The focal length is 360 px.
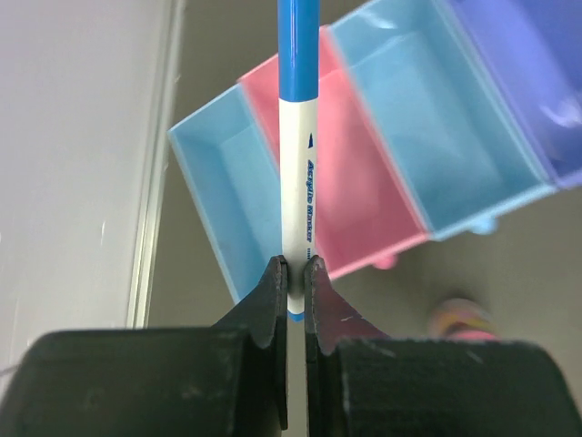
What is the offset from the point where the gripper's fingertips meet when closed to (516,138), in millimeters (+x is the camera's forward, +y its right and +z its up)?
(64, 134, 68)

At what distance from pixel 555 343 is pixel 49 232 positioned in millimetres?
451

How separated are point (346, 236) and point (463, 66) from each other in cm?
15.7

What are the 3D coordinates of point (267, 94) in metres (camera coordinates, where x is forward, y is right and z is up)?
(0.302, -0.024, 0.106)

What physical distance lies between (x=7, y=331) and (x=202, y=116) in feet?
0.864

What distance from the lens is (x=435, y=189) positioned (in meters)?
0.293

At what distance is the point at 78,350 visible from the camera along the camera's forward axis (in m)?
0.033

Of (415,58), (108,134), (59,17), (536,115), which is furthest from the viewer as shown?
(108,134)

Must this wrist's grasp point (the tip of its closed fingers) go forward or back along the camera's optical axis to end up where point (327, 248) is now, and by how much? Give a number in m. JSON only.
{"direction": "forward", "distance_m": 0.161}

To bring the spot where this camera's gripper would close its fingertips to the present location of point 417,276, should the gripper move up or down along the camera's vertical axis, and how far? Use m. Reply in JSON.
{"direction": "down", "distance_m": 0.029}

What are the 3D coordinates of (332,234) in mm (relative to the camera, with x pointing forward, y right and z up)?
(320, 33, -14)

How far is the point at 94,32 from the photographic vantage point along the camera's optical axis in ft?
1.158

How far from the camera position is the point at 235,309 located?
0.091 meters

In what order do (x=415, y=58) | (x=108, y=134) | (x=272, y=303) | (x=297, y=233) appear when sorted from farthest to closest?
(x=108, y=134) → (x=415, y=58) → (x=297, y=233) → (x=272, y=303)

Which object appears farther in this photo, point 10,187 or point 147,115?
point 147,115

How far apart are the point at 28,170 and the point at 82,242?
0.307 feet

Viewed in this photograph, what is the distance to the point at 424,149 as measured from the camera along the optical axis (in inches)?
11.65

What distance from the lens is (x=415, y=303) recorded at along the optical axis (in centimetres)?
30.1

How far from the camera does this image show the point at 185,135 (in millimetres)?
304

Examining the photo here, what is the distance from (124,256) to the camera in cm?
43.0

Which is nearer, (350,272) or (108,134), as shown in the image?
(350,272)

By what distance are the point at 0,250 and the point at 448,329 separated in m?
0.371

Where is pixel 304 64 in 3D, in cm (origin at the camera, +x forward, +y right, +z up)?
(9.8, 0.2, 4.3)

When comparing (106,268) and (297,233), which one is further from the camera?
(106,268)

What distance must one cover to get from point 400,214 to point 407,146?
0.058 m

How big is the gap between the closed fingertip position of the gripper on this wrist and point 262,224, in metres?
0.195

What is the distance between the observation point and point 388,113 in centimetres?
30.5
